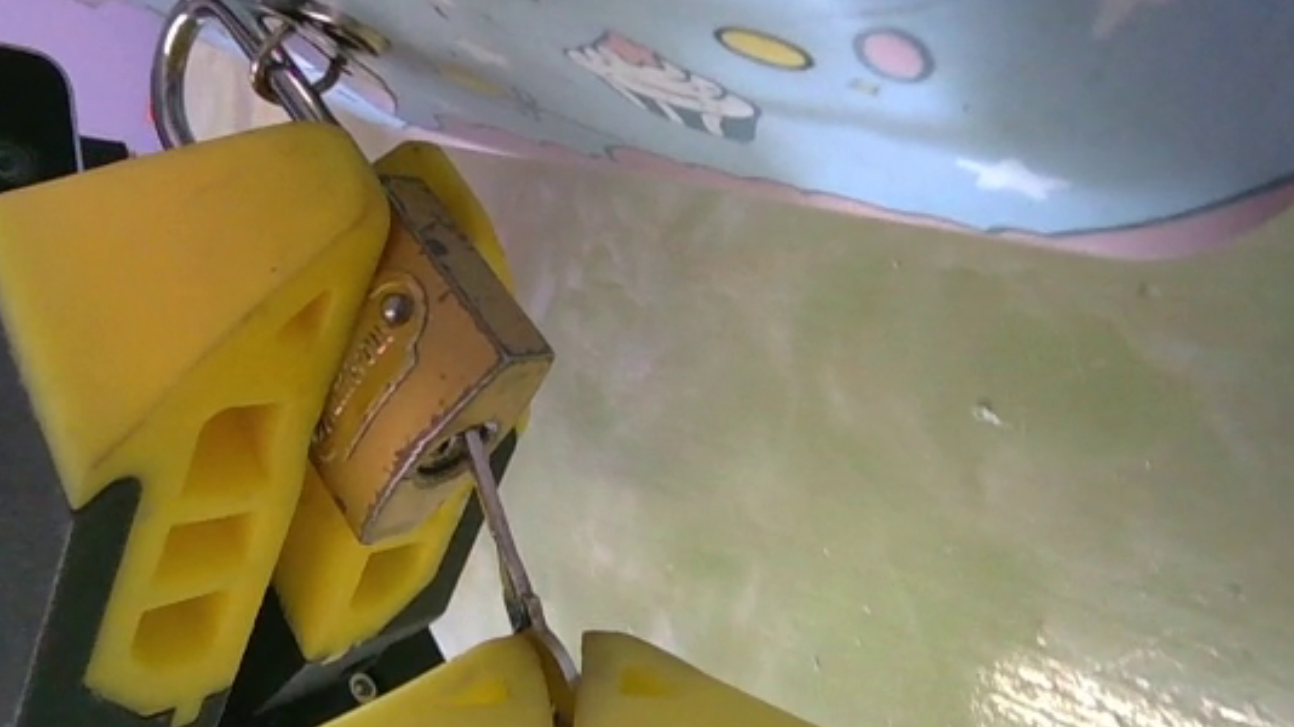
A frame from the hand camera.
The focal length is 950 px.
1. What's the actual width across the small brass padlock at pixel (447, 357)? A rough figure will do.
2cm
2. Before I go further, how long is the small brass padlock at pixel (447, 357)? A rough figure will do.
3cm
